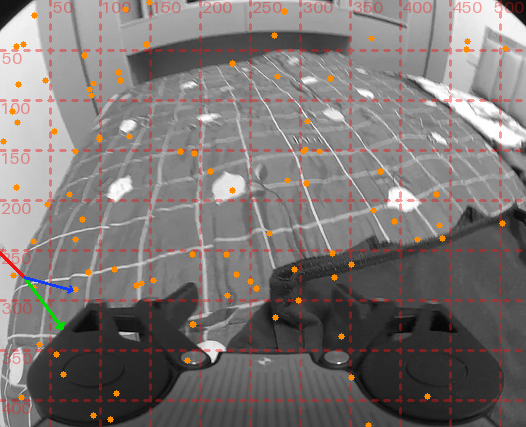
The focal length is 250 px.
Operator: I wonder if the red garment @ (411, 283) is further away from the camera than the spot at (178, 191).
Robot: no
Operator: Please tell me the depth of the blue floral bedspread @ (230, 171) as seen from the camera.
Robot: 323 millimetres
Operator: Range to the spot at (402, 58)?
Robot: 1289 millimetres
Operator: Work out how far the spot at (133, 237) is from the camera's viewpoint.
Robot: 250 millimetres
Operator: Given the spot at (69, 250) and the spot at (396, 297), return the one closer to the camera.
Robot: the spot at (396, 297)
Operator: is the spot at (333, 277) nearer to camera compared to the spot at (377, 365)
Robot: no
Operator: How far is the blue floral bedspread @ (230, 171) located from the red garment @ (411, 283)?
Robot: 256 millimetres
